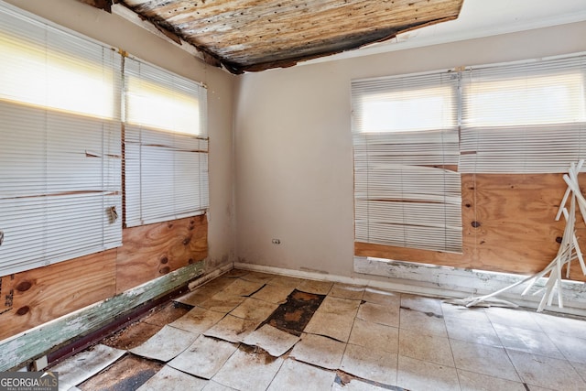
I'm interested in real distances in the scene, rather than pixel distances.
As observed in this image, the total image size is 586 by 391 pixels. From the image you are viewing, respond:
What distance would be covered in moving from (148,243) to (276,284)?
153 cm

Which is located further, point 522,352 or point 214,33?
point 214,33

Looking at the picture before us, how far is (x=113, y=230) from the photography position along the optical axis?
7.20 ft

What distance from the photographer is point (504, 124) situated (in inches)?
99.0

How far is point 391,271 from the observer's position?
116 inches

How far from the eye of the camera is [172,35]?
8.65 feet

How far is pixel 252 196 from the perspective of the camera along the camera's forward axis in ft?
11.9

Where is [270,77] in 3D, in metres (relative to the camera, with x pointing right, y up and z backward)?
(-0.30, 1.60, -3.45)

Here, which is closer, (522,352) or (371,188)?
(522,352)

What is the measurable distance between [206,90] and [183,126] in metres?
0.64

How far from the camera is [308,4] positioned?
86.6 inches

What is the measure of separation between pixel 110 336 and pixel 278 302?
4.92 feet

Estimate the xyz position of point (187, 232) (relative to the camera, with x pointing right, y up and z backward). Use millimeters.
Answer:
(-1222, -423, -2932)

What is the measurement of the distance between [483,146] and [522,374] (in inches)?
77.4

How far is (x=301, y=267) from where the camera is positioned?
3.37m

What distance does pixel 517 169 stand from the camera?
250cm

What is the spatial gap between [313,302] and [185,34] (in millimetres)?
3171

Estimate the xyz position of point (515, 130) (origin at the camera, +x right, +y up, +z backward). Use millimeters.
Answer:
(2183, 637, -2484)

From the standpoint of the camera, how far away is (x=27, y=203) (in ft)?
5.58

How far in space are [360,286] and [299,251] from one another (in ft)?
2.82

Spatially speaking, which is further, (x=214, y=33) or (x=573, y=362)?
(x=214, y=33)
